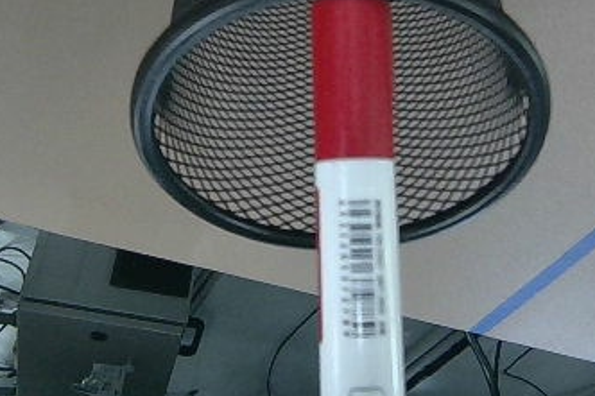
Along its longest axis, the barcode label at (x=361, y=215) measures 2.3 centimetres.
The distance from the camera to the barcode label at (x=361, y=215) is 14.5 centimetres.
